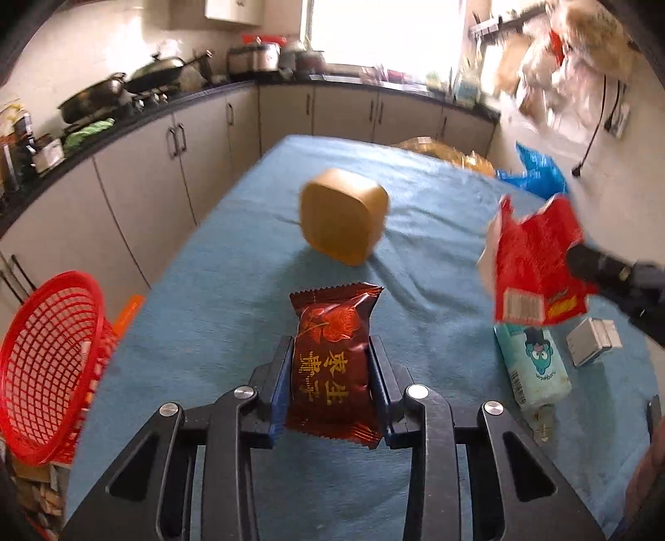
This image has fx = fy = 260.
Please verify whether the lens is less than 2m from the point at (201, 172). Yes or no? yes
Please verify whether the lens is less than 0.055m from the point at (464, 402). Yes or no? no
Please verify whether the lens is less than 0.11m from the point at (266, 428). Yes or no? yes
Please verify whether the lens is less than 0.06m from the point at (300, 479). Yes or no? no
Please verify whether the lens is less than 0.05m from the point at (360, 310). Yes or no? no
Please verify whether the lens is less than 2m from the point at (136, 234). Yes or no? yes
